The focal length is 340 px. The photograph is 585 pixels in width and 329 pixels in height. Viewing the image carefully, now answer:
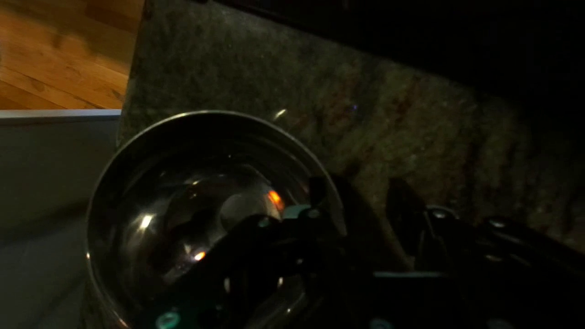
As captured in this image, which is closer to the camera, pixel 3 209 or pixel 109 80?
pixel 3 209

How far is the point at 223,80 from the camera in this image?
20.6cm

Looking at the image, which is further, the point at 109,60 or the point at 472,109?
the point at 109,60

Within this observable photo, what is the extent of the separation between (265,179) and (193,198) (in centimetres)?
4.5

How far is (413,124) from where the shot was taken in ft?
0.597

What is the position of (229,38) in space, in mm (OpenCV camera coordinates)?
(-39, -76, 200)

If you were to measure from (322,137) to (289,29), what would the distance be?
64 millimetres

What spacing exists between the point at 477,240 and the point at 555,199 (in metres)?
0.101

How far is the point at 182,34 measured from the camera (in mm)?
207

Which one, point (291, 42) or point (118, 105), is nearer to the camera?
point (291, 42)

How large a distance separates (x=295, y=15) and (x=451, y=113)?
9.9 cm

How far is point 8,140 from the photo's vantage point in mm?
573

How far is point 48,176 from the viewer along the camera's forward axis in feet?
1.721

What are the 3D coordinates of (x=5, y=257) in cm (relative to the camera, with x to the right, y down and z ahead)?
(-30.5, 9.7, 35.3)

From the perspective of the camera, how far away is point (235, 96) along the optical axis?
0.205 meters

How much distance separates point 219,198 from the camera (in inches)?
8.16

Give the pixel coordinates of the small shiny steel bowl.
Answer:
(173, 197)

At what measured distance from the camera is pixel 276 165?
7.70 inches
